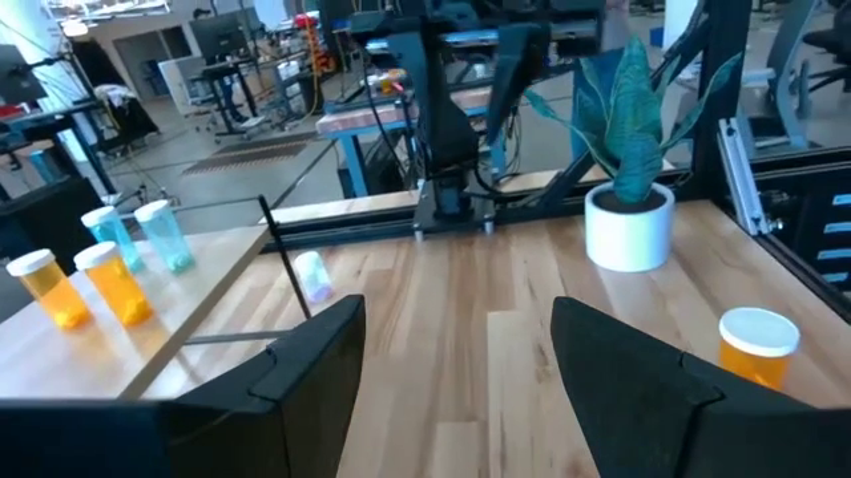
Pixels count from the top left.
Question: Suppose the robot picks up the white cap at pixel 758,331, then the orange vial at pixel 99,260. Which way does its hand move between the picks, right or left?
Answer: left

Question: Would packing the orange vial away shrink the tally of items right of the gripper in the camera's view?
Answer: no

